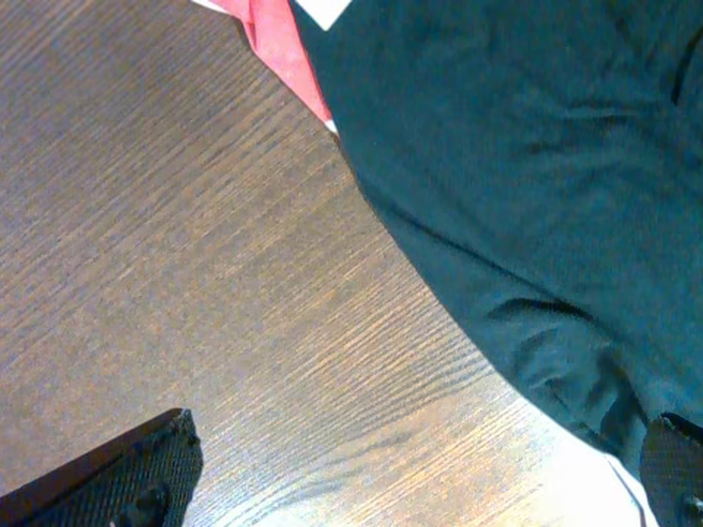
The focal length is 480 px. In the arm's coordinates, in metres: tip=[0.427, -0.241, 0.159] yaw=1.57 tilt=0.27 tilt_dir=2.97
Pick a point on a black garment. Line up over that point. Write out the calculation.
Black garment: at (602, 147)
Going straight down, the gripper lands at: (407, 277)
Offset right in the picture ≈ 0.100 m
Offset up in the picture ≈ 0.070 m
Picture right, in the arm's axes = (cos(yaw), sin(yaw)) = (cos(1.57), sin(1.57)) = (0.001, 1.000)
Picture up, in the arm's axes = (-sin(yaw), cos(yaw)) = (-1.000, 0.001)
Move = offset right * picture right + offset up * picture up = 0.100 * (0.001, 1.000) + 0.070 * (-1.000, 0.001) = (-0.070, 0.100) m
Target = tip + move = (0.427, -0.241) + (-0.070, 0.100) = (0.357, -0.141) m
Length of the move = sqrt((-0.070)^2 + 0.100^2) = 0.122 m
Lined up before moving (within 0.02 m)? 0.122 >= 0.02, so no
